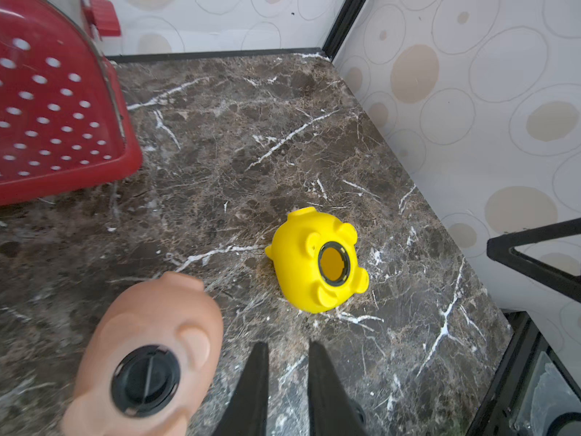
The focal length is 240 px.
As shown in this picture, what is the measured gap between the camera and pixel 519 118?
43.2 cm

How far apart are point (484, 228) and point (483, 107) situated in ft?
0.76

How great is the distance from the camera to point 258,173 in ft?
1.29

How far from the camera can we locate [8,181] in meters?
0.23

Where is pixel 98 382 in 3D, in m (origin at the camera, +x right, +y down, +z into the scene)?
(-0.129, 0.104, 0.162)

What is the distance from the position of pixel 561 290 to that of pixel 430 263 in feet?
0.98

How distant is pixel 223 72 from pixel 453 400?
637mm

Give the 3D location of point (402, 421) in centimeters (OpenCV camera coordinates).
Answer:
(15.1, 25.7, 33.0)

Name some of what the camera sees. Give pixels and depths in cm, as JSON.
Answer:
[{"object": "black slotted plug", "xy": [146, 380], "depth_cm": 17.3}, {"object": "peach-pink piggy bank", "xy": [153, 314], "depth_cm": 18.1}]

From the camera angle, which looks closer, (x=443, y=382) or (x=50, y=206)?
(x=50, y=206)

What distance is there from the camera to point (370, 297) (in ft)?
1.26

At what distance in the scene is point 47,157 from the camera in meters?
0.23

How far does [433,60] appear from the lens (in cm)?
49.9

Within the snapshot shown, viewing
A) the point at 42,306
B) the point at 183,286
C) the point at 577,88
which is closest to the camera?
the point at 183,286

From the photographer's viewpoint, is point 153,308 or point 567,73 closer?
point 153,308

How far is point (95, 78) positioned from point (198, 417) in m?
0.31

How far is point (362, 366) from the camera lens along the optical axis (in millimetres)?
338

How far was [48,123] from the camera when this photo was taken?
0.20 metres
